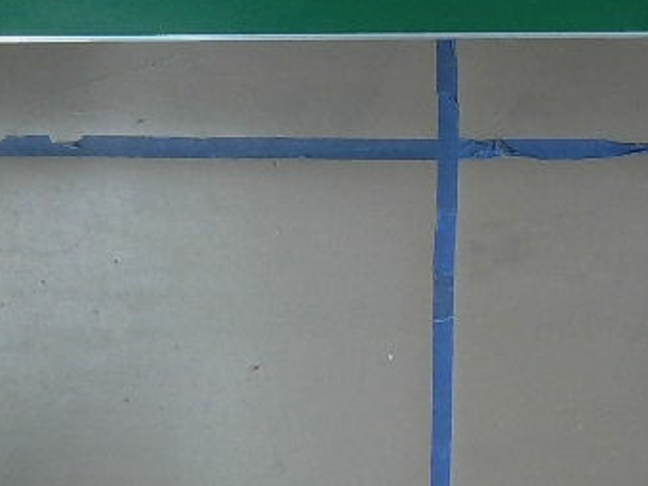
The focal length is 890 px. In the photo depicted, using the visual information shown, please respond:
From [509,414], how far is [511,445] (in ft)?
0.05

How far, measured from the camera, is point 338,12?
0.35 metres

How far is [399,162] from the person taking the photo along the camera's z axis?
16.74 inches

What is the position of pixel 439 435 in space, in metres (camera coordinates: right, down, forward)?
(0.058, 0.097, 0.444)

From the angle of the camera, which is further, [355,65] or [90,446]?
[90,446]

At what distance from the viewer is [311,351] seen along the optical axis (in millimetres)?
443

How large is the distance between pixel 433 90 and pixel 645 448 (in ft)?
0.69

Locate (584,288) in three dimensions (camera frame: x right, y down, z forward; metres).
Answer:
(0.128, 0.023, 0.427)

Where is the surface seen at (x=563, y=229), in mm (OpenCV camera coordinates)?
(116, -7, 423)

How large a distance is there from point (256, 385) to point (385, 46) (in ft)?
0.58

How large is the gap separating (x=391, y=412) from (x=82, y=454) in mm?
158

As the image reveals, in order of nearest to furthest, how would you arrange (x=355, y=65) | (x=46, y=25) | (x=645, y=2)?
(x=645, y=2)
(x=46, y=25)
(x=355, y=65)

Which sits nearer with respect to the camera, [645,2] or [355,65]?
[645,2]

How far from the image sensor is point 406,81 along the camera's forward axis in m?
0.42

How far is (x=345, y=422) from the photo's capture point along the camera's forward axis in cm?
44.7

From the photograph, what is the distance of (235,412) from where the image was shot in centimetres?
45.1

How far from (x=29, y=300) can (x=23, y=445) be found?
75 millimetres

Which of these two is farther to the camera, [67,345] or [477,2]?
[67,345]

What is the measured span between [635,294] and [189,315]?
220 mm

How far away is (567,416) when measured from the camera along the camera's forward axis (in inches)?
17.22

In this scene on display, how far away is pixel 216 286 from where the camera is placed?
44.2 cm

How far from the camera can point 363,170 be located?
16.82 inches

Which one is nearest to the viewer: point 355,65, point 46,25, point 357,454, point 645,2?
point 645,2
